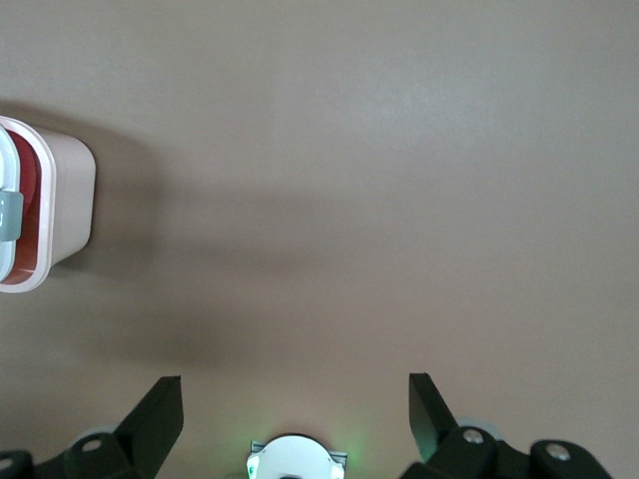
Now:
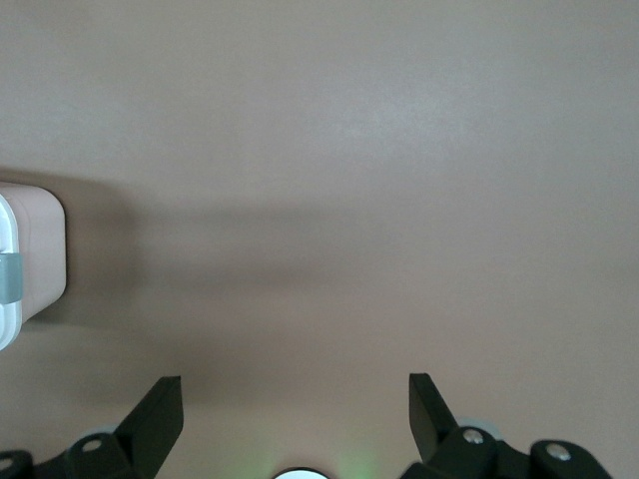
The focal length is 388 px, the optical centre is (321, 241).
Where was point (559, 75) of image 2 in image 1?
[594, 73]
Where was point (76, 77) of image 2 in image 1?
[114, 30]
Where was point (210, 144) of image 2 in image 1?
[241, 110]
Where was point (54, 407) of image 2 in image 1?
[66, 354]
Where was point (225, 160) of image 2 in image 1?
[254, 127]
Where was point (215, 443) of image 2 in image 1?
[217, 403]
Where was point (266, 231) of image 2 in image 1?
[287, 201]
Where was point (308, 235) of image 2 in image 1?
[328, 209]
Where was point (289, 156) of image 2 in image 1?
[317, 129]
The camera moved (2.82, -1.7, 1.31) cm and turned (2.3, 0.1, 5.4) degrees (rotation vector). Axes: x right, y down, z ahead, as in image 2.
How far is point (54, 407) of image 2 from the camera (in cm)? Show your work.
In image 1: (66, 354)
Lens distortion: small
Corrected for the turn = (66, 354) rotated by (-2.3, -0.1, -5.4) degrees = (74, 395)
Shift in x = 74 - 54 = 20 px
Pixels from centre = 74 - 321 = -247 px
Depth = (focal length * move right - pixels from centre * move ahead) / shift = (388 * 2.82 - (-247) * 1.31) / 20 = (1094.16 - (-323.57)) / 20 = 1417.73 / 20 = 70.9 cm
